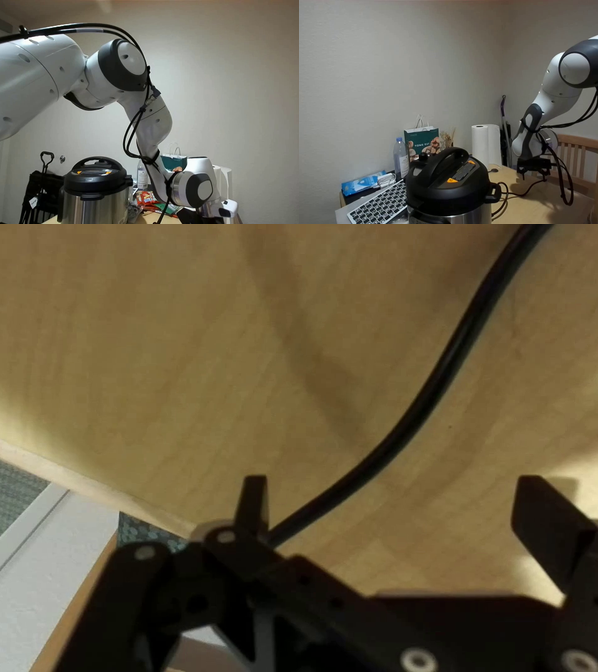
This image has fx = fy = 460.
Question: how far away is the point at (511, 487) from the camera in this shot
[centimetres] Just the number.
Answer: 19.4

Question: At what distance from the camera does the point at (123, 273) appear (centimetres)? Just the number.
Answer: 16.7

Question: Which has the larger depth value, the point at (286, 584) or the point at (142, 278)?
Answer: point at (142, 278)

